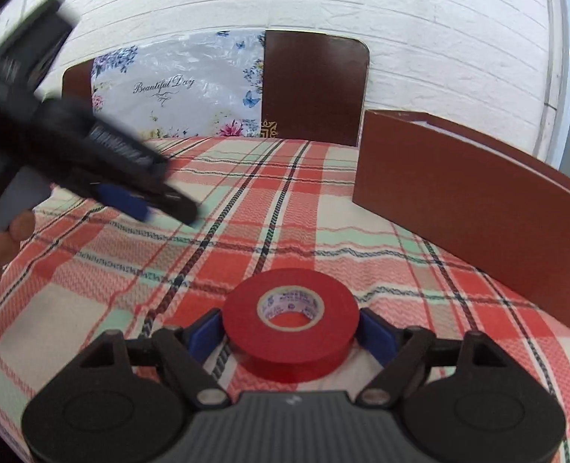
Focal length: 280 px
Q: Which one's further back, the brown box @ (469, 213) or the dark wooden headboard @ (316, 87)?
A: the dark wooden headboard
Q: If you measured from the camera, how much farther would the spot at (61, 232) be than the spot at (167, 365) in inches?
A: 6.0 inches more distance.
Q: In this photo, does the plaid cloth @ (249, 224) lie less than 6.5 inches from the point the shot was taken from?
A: No
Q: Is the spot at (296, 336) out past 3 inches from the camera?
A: Yes
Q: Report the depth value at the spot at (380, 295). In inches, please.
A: Estimated at 6.7 inches.
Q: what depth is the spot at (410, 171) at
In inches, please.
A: It's roughly 9.2 inches from the lens.
